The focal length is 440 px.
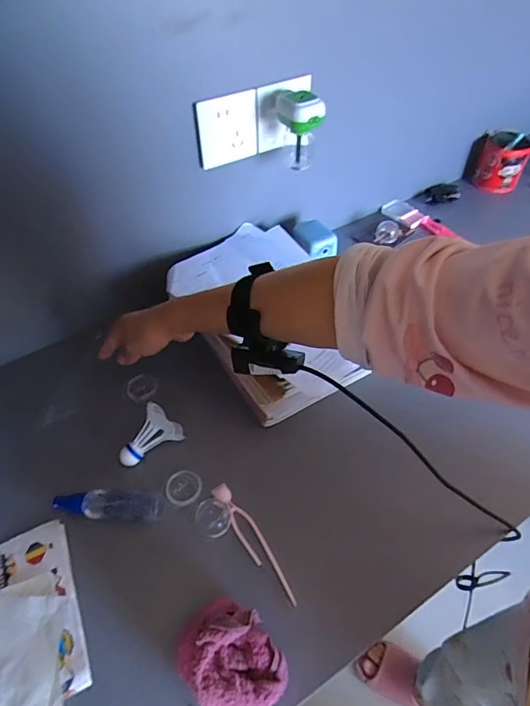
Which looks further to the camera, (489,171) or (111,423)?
(489,171)

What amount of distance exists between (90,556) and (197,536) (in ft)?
0.38

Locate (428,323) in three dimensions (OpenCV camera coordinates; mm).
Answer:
(107, -20, 286)

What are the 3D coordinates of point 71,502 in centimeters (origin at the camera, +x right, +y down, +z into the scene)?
(-22.5, 17.5, 50.9)

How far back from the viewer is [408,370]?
298 mm

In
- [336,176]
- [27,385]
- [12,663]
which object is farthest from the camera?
[336,176]

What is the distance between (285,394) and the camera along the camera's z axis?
1.872 feet

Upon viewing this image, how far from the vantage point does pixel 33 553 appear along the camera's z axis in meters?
0.49

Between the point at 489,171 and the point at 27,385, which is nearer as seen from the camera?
the point at 27,385

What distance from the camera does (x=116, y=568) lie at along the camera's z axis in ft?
1.54

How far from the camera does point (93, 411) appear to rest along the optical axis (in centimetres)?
60.9

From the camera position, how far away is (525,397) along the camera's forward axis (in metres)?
0.29

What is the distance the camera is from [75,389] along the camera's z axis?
2.082 ft

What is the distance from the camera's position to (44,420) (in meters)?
0.62

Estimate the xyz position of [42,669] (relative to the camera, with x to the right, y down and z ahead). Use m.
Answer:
(-0.212, 0.302, 0.417)

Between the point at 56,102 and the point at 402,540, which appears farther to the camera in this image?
the point at 56,102

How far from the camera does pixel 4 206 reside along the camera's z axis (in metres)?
0.62

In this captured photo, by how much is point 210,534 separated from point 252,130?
0.56 m

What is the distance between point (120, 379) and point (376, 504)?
0.39 m

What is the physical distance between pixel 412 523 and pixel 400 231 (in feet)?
1.83

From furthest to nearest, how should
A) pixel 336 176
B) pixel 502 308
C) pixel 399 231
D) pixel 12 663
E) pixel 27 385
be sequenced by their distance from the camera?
pixel 336 176 > pixel 399 231 > pixel 27 385 > pixel 12 663 > pixel 502 308

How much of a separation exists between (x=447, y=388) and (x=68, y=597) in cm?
42.8

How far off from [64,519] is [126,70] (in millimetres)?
587
